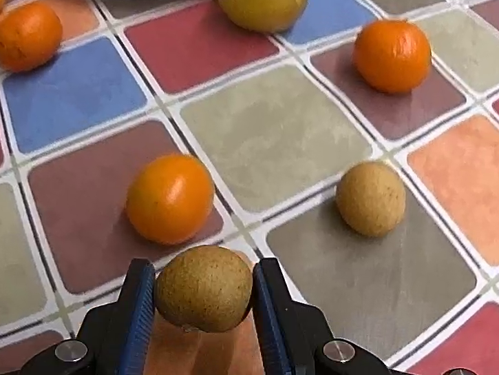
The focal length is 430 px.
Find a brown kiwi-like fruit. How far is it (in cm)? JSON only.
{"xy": [204, 287], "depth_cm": 10.6}
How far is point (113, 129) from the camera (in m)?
0.196
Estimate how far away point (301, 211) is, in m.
0.167
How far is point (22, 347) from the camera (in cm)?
13.7
